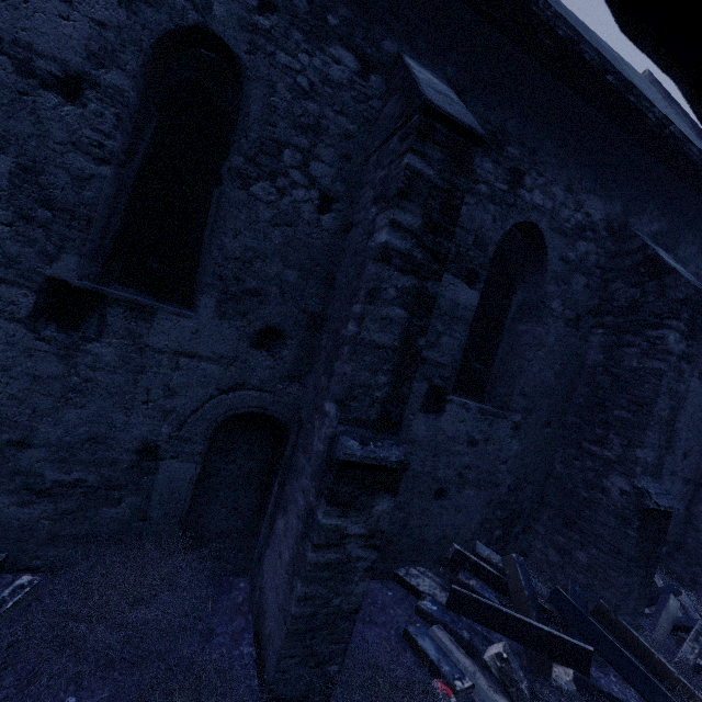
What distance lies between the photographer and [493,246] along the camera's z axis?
4.72m

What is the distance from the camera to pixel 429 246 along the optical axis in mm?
3043

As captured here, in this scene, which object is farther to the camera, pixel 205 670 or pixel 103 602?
pixel 103 602

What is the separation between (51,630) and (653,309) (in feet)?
24.3

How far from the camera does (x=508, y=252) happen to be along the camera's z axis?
208 inches

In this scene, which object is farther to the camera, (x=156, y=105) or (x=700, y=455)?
(x=700, y=455)

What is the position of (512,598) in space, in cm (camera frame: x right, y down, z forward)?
(208, 318, 452)

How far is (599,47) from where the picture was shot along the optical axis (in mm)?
8312

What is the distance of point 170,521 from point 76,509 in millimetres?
865

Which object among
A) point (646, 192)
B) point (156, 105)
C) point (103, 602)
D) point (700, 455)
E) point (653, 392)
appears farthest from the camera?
point (700, 455)

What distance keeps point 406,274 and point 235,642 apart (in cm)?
374

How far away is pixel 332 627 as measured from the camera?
2.89m

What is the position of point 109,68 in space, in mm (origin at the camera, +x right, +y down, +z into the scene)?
(-2114, -2469, 3068)

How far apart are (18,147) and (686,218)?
29.9 ft

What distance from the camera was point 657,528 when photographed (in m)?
4.51

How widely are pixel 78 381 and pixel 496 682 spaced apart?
5231mm

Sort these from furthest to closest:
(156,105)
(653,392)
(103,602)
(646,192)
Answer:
(646,192)
(653,392)
(156,105)
(103,602)

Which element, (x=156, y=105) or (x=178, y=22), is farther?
(x=156, y=105)

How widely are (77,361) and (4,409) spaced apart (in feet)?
2.29

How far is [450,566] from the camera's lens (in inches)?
202

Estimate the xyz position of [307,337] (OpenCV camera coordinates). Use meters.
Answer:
(-0.49, -0.16, 4.00)

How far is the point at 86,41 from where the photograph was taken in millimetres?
2990

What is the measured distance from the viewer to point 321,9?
360cm
